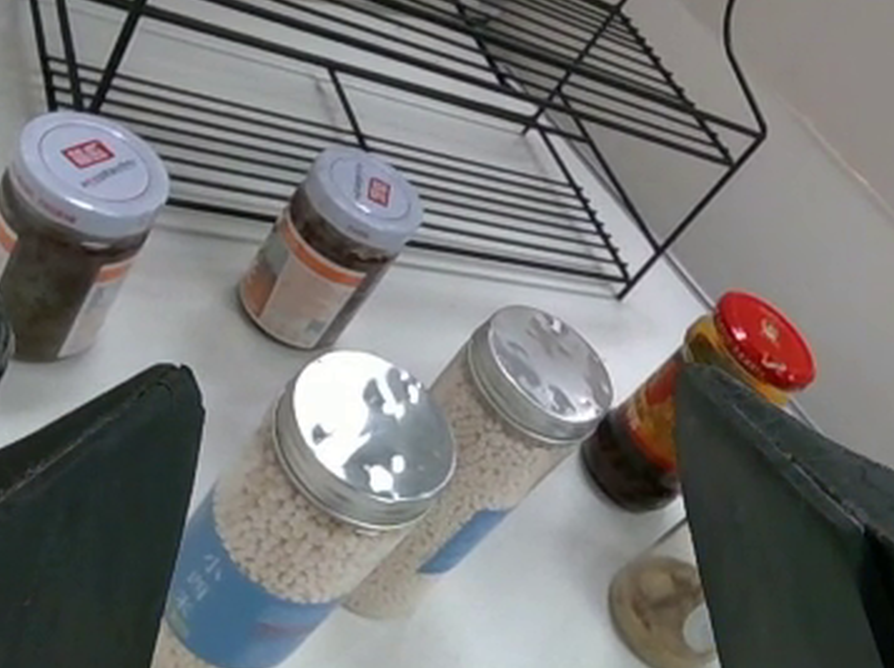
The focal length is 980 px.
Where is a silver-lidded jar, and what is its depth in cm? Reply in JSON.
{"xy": [346, 464], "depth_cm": 27.8}
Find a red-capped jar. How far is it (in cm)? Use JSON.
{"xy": [747, 339], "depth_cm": 51.5}
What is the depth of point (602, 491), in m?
0.579
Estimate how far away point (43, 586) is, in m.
0.095
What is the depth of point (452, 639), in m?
0.444
